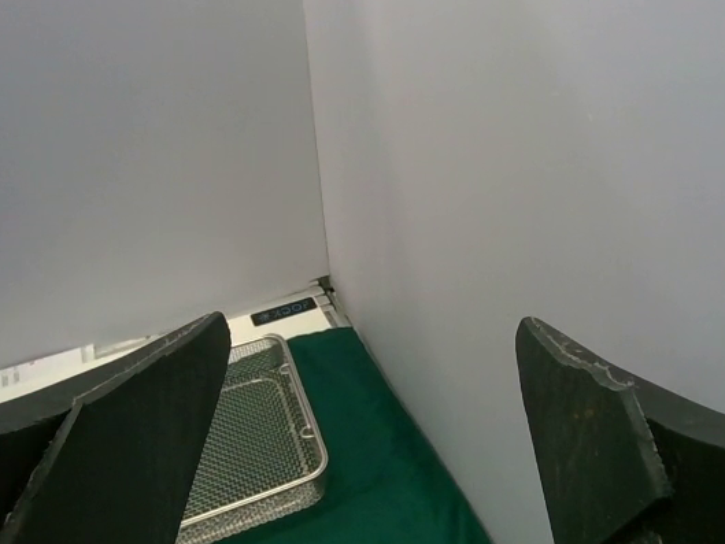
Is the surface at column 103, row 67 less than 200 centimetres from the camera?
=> yes
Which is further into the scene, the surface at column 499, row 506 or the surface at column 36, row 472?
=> the surface at column 499, row 506
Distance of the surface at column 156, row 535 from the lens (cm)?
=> around 10.7 centimetres
